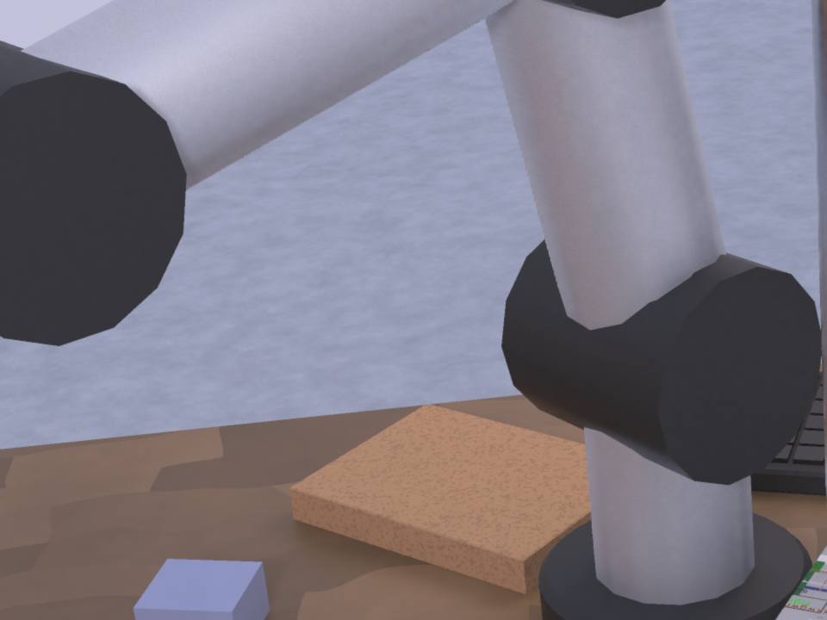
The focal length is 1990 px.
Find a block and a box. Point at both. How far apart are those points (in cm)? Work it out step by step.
Block: pixel (205, 592), depth ≈ 98.3 cm
Box: pixel (455, 494), depth ≈ 106.5 cm
Difference in the image plane ≈ 13.2 cm
Depth difference = 106.5 - 98.3 = 8.2 cm
Total distance = √(difference in the image plane² + depth difference²) = √(13.2² + 8.2²) = 15.5 cm
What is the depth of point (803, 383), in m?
0.884
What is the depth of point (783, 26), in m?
4.901
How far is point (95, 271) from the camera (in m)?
0.712
